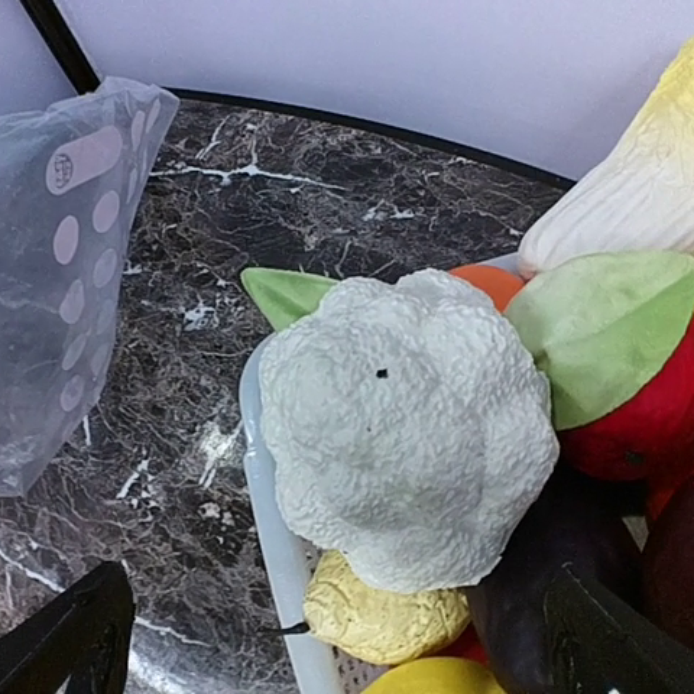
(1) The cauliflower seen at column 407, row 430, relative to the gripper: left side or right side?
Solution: Should be right.
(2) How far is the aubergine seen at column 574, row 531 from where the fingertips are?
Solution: I estimate 0.103 m.
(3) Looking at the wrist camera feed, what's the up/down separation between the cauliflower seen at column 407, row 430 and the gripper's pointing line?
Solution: A correction of 0.009 m up.
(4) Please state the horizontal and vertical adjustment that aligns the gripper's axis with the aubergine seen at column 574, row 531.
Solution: It's 0.083 m right and 0.037 m down.
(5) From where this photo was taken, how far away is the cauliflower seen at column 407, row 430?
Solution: 0.134 m or so.
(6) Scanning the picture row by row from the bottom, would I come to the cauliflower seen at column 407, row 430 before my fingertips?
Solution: No.
